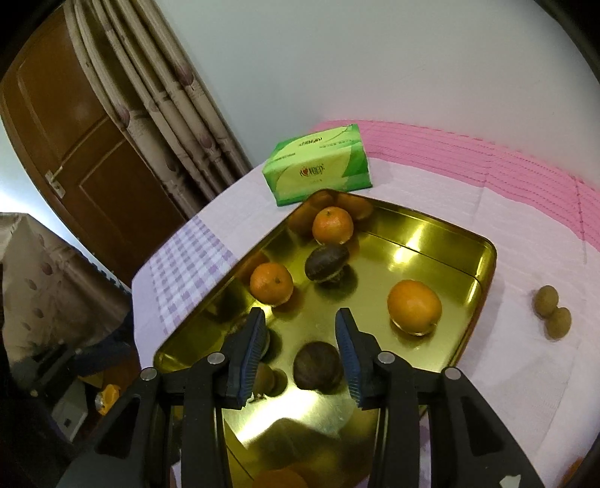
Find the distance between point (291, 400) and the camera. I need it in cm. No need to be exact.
15 cm
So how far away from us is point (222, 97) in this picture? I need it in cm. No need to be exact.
77 cm
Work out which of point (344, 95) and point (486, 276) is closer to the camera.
point (486, 276)
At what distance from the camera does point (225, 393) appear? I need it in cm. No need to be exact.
6 cm
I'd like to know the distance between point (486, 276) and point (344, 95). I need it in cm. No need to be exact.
47 cm
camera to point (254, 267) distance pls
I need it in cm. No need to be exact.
21 cm
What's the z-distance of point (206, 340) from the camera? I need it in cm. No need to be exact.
20 cm
